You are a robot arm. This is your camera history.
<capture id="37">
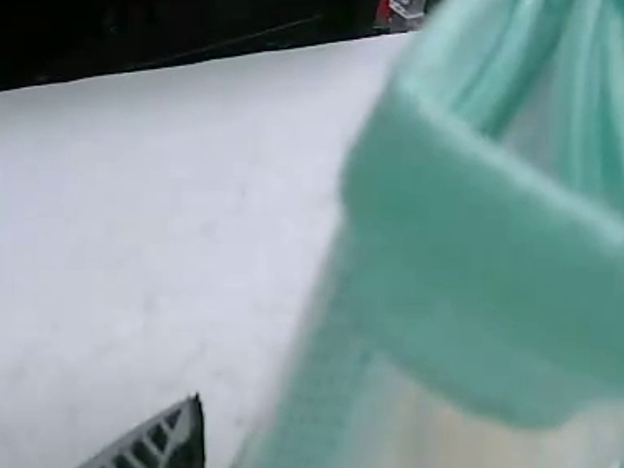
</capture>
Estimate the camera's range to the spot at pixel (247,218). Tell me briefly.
Around 389 mm.
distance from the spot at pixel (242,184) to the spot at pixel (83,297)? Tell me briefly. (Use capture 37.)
Best guess: 113 mm.
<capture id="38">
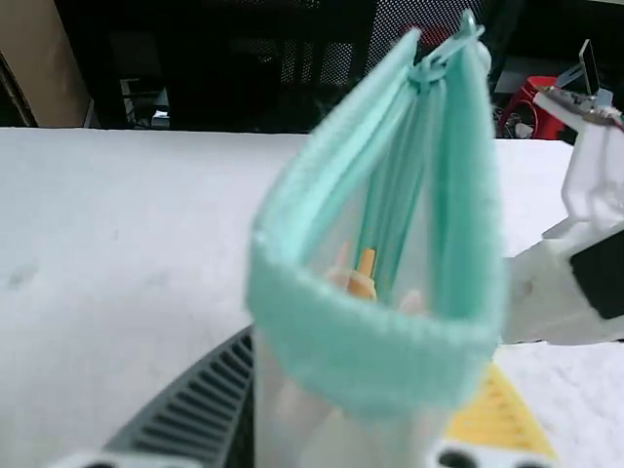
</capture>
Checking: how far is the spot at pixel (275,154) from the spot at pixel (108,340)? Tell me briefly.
Straight line: 252 mm.
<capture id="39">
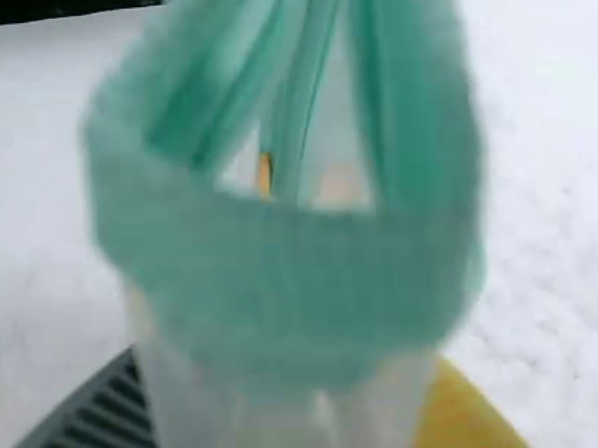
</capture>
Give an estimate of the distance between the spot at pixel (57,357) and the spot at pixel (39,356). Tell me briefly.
8 mm
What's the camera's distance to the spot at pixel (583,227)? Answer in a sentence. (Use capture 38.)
Its depth is about 173 mm.
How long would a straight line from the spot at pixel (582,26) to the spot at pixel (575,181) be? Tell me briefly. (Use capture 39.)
Somewhere around 166 mm.
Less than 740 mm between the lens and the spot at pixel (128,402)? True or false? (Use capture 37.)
True
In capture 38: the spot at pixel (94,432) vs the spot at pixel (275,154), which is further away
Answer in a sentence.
The more distant is the spot at pixel (275,154).
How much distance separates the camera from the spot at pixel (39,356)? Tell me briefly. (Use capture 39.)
Somewhere near 280 mm.
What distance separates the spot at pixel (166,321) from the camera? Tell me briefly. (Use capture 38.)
Somewhere near 302 mm.
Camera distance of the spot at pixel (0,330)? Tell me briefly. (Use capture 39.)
288 mm.
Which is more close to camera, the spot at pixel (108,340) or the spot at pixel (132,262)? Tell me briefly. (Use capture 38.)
Closer: the spot at pixel (108,340)
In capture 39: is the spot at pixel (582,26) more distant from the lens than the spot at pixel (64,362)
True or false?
True
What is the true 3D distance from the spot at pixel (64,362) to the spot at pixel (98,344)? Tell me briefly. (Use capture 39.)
Around 15 mm, point to point.
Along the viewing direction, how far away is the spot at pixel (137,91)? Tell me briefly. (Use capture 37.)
481 mm from the camera.
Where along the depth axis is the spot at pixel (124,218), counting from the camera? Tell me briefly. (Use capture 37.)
Approximately 388 mm.
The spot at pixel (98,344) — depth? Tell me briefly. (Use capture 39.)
Looks like 284 mm.
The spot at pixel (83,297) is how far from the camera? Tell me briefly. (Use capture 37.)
About 345 mm.
